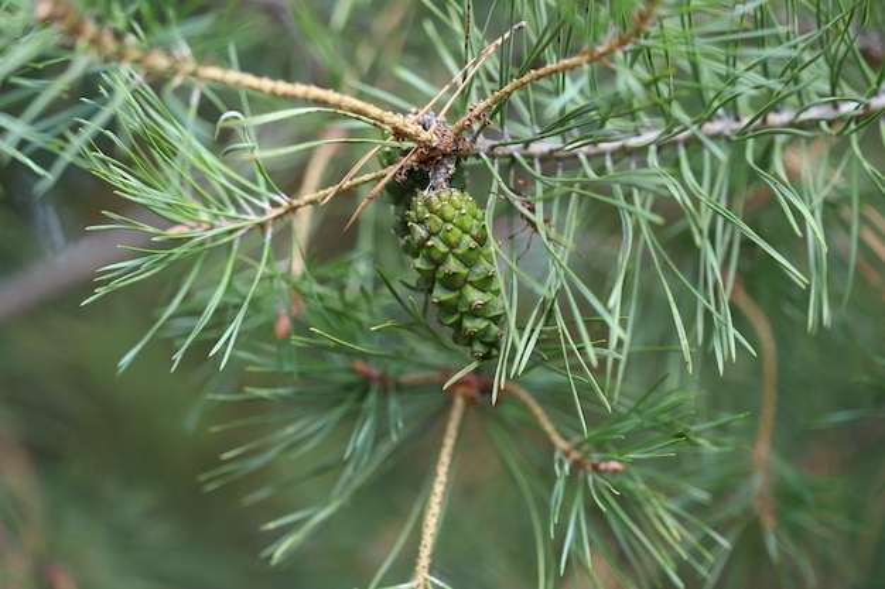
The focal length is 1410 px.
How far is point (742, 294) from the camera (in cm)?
45.0
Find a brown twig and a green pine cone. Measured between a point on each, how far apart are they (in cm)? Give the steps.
Brown twig: pixel (765, 406), depth ≈ 44.7 cm
Green pine cone: pixel (457, 266), depth ≈ 32.4 cm
Gap across the image ≈ 10.8 cm
Depth gap = 44.7 - 32.4 = 12.3 cm
Total distance = sqrt(gap across the image^2 + depth gap^2) = sqrt(10.8^2 + 12.3^2) = 16.4 cm
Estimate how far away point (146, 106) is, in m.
0.335
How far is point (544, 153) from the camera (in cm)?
35.1
